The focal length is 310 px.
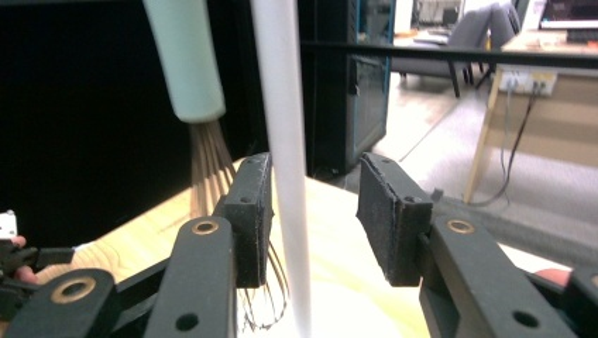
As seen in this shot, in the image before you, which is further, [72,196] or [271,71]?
[72,196]

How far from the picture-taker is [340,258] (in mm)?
440

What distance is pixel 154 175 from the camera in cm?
128.4

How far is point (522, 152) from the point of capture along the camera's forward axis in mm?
1290

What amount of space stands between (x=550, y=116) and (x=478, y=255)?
4.821ft

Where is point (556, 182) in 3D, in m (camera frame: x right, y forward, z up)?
(1.405, 1.655, -0.074)

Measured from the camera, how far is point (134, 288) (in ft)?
0.206

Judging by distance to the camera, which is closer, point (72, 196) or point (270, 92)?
point (270, 92)

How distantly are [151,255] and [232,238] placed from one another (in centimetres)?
46.8

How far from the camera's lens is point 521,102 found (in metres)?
1.206

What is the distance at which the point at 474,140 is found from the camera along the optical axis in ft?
6.898

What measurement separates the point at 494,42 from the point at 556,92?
1.864 m

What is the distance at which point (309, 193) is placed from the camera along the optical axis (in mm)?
583

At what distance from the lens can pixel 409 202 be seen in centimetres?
7.4

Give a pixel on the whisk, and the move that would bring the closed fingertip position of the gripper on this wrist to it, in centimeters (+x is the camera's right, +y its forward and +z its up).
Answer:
(192, 92), offset (-5.4, 2.0, 4.0)

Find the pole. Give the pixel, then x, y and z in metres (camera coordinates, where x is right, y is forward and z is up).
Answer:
(287, 141), at (-0.006, 0.166, 0.015)

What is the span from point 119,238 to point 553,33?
177.6 cm

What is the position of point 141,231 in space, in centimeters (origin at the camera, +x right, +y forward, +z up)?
(-26.6, 52.0, -10.7)

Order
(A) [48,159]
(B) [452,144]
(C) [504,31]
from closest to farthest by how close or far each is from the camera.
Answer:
(A) [48,159] → (B) [452,144] → (C) [504,31]
